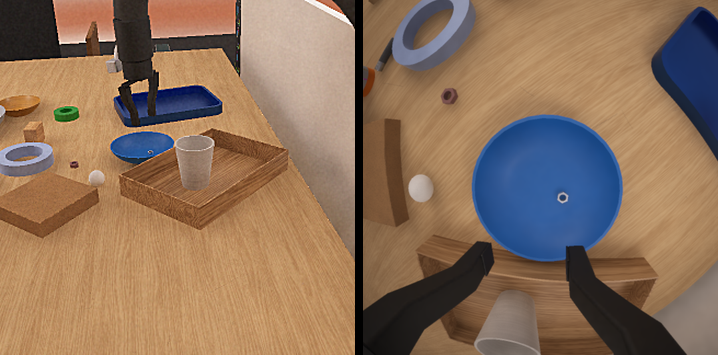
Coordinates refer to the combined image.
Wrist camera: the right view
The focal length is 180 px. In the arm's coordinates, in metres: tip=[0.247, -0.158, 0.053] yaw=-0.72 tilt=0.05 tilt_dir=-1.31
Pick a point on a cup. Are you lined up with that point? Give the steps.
Cup: pixel (510, 326)
Where the gripper would land: (537, 206)
Offset right in the picture ≈ -0.030 m
Offset up in the picture ≈ -0.110 m
Picture right, in the arm's axes = (cos(yaw), sin(yaw)) = (cos(-0.72), sin(-0.72)) = (0.752, -0.659)
Picture up, in the arm's axes = (-sin(yaw), cos(yaw)) = (0.659, 0.752)
Move = offset right × picture right + offset up × picture up = -0.030 × (0.752, -0.659) + (-0.110) × (0.659, 0.752) = (-0.095, -0.063) m
Goal = tip + move = (0.247, -0.158) + (-0.095, -0.063) = (0.152, -0.221) m
Length of the move = √((-0.095)² + (-0.063)²) = 0.114 m
Lined up (within 0.02 m)? 0.114 ≥ 0.02, so no
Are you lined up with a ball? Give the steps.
Ball: pixel (421, 188)
Where the gripper would land: (537, 206)
Offset right in the picture ≈ -0.121 m
Offset up in the picture ≈ 0.021 m
Picture right, in the arm's axes = (cos(yaw), sin(yaw)) = (cos(-0.72), sin(-0.72)) = (0.752, -0.659)
Picture up, in the arm's axes = (-sin(yaw), cos(yaw)) = (0.659, 0.752)
Move = offset right × picture right + offset up × picture up = -0.121 × (0.752, -0.659) + 0.021 × (0.659, 0.752) = (-0.077, 0.096) m
Goal = tip + move = (0.247, -0.158) + (-0.077, 0.096) = (0.170, -0.062) m
Length of the move = √((-0.077)² + 0.096²) = 0.123 m
Lined up (within 0.02 m)? 0.123 ≥ 0.02, so no
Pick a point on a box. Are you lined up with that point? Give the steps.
Box: pixel (374, 172)
Where the gripper would land: (537, 206)
Offset right in the picture ≈ -0.201 m
Offset up in the picture ≈ 0.038 m
Picture right, in the arm's axes = (cos(yaw), sin(yaw)) = (cos(-0.72), sin(-0.72)) = (0.752, -0.659)
Picture up, in the arm's axes = (-sin(yaw), cos(yaw)) = (0.659, 0.752)
Move = offset right × picture right + offset up × picture up = -0.201 × (0.752, -0.659) + 0.038 × (0.659, 0.752) = (-0.126, 0.161) m
Goal = tip + move = (0.247, -0.158) + (-0.126, 0.161) = (0.121, 0.003) m
Length of the move = √((-0.126)² + 0.161²) = 0.204 m
Lined up (within 0.02 m)? 0.204 ≥ 0.02, so no
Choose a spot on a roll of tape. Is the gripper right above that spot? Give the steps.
Roll of tape: pixel (443, 41)
Where the gripper would land: (537, 206)
Offset right in the picture ≈ -0.101 m
Offset up in the picture ≈ 0.173 m
Picture right, in the arm's axes = (cos(yaw), sin(yaw)) = (cos(-0.72), sin(-0.72)) = (0.752, -0.659)
Picture up, in the arm's axes = (-sin(yaw), cos(yaw)) = (0.659, 0.752)
Move = offset right × picture right + offset up × picture up = -0.101 × (0.752, -0.659) + 0.173 × (0.659, 0.752) = (0.038, 0.197) m
Goal = tip + move = (0.247, -0.158) + (0.038, 0.197) = (0.285, 0.039) m
Length of the move = √(0.038² + 0.197²) = 0.201 m
Lined up (within 0.02 m)? 0.201 ≥ 0.02, so no
